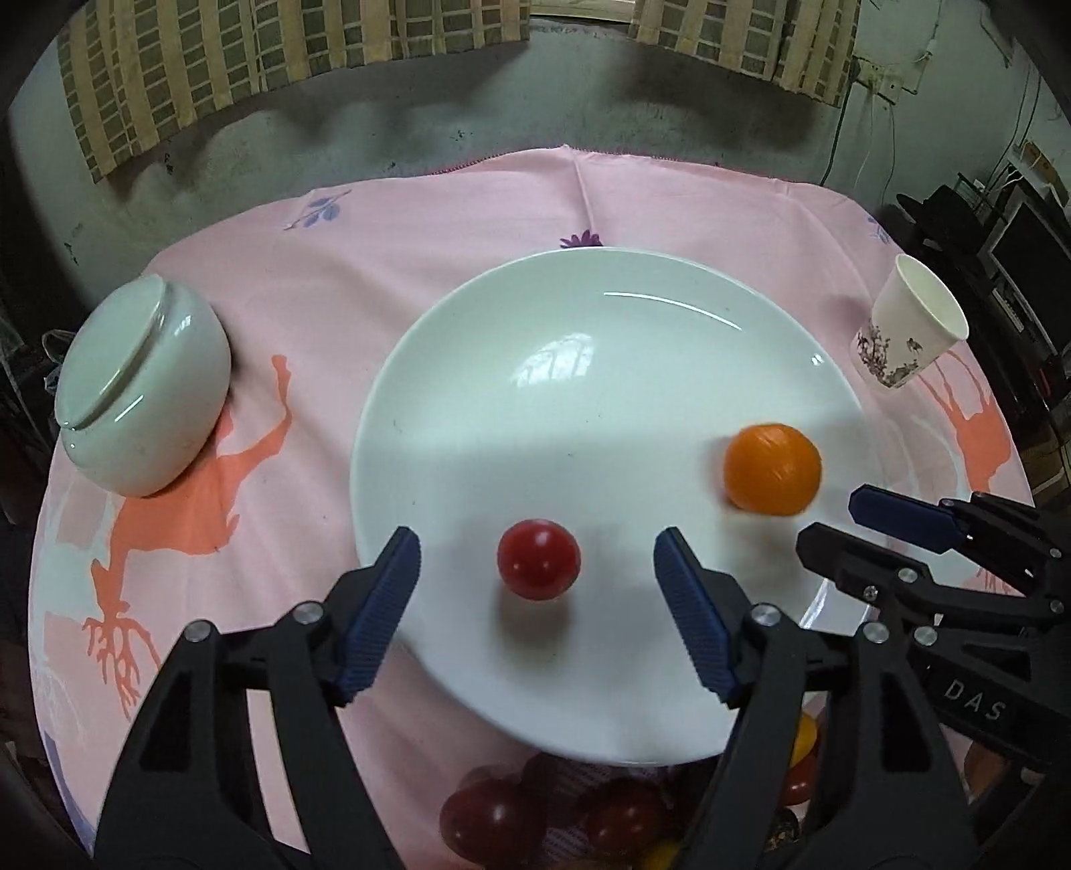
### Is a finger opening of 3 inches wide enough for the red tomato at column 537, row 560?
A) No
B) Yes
B

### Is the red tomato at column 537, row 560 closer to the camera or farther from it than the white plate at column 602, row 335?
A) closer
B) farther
A

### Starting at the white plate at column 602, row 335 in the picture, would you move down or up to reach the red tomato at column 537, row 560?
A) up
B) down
B

